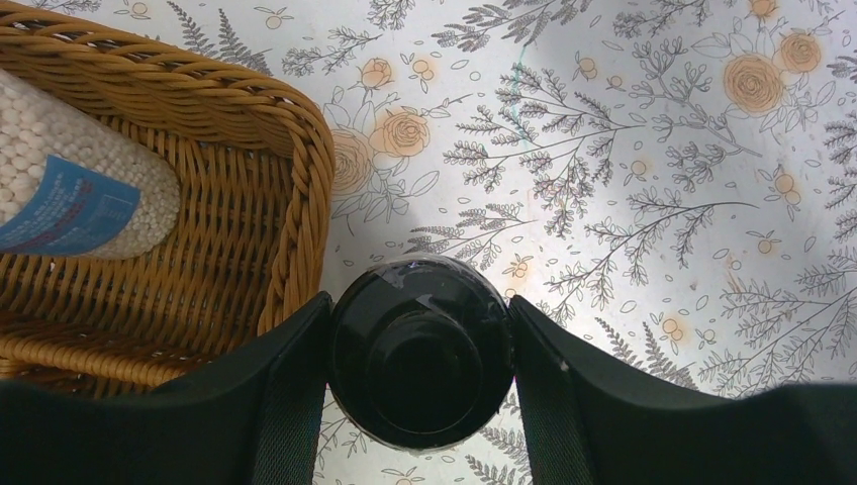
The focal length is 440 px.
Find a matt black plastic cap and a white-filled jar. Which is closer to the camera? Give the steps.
Matt black plastic cap: pixel (414, 414), depth ~ 11.3 cm
White-filled jar: pixel (87, 186), depth ~ 15.1 cm
Comparison: 11.3 < 15.1
Closer: matt black plastic cap
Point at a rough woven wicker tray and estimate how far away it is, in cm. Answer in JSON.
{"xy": [114, 323], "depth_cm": 21.6}
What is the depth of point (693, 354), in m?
0.246
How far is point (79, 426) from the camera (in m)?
0.042
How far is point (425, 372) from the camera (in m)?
0.107
